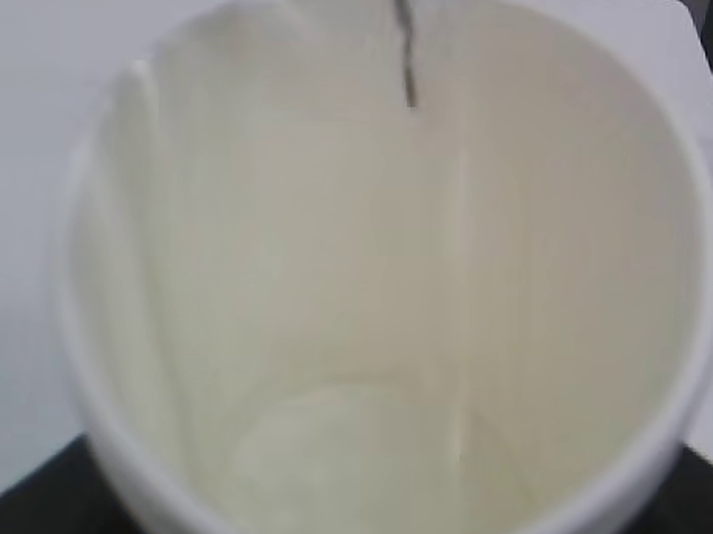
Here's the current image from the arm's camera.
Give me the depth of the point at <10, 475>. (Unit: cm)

25.1

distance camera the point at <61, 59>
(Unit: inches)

18.4

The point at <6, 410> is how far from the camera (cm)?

27.0

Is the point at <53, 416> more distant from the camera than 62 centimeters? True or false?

false

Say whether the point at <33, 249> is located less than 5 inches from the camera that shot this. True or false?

false

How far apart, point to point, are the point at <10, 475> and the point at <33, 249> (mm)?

114

